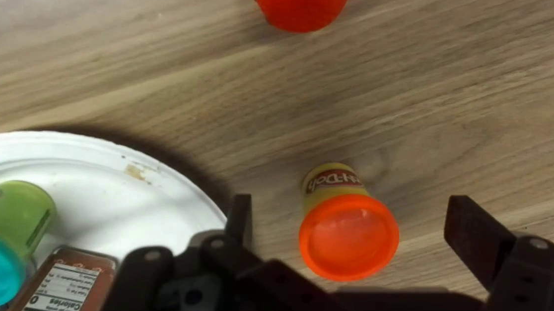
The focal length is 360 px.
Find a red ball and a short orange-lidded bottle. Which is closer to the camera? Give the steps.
Red ball: pixel (301, 0), depth ≈ 14.8 cm
Short orange-lidded bottle: pixel (349, 230), depth ≈ 18.6 cm
Compare the depths: 14.8 < 18.6
Answer: red ball
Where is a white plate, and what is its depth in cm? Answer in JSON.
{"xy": [131, 205], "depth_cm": 23.1}
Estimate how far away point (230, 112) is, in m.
0.207
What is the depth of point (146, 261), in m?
0.104
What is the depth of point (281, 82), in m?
0.201
